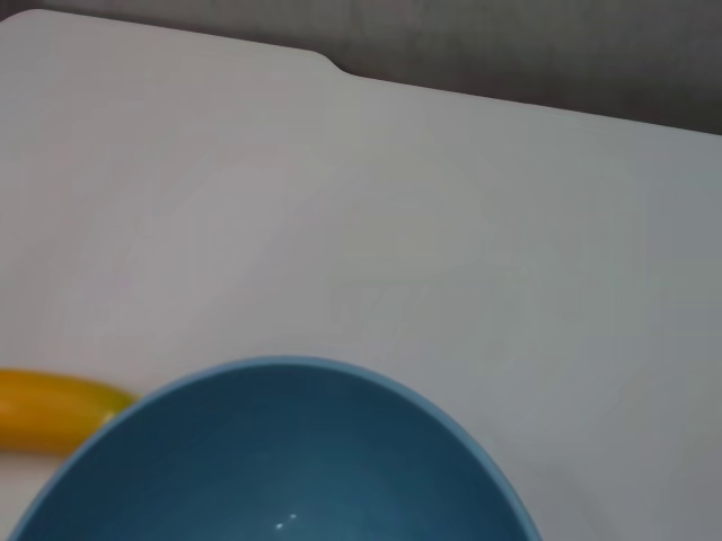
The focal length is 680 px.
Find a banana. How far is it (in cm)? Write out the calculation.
Pixel: (52, 408)
Endpoints: (62, 455), (70, 377)
Apparent size = sqrt((70 - 62)^2 + (455 - 377)^2) = 78 px
Real size: about 3.7 cm
Distance from the camera = focal length * real size / apparent size = 680 * 3.7 / 78 = 32.3 cm
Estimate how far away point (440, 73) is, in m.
0.574
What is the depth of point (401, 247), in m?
0.419
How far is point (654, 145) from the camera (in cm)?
45.7
